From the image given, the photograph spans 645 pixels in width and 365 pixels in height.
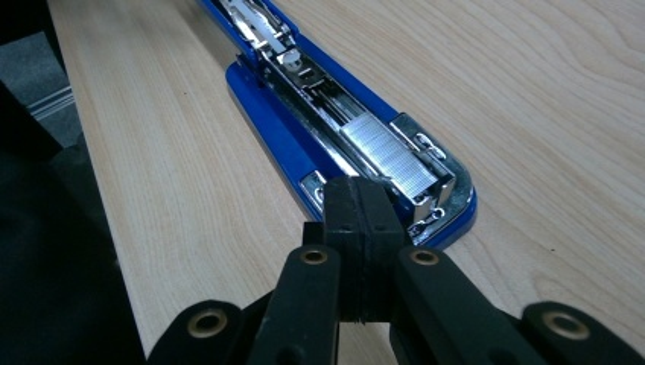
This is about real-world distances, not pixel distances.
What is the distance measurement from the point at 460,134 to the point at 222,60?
13.6 centimetres

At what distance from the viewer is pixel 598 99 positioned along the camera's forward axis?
14.4 centimetres

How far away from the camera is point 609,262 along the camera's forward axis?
114 mm

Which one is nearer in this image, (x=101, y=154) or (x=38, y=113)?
(x=101, y=154)

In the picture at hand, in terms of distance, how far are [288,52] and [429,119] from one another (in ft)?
0.229

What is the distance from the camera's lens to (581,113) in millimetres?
142

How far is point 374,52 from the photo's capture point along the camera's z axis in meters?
0.177

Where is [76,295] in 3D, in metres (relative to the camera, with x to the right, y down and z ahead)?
(-0.122, 0.057, 0.164)

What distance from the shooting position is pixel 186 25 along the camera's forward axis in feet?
0.692

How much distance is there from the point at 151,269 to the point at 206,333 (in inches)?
3.85

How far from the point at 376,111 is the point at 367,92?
13 mm

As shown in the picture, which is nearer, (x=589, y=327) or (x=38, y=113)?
(x=589, y=327)

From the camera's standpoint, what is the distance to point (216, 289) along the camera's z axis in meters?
0.128

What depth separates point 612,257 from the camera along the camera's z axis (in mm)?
114

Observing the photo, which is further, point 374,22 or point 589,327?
point 374,22

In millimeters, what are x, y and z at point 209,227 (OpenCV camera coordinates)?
(-48, 19, 141)

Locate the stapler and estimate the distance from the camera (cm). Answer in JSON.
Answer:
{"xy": [305, 114], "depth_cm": 13.1}

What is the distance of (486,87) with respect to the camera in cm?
15.6
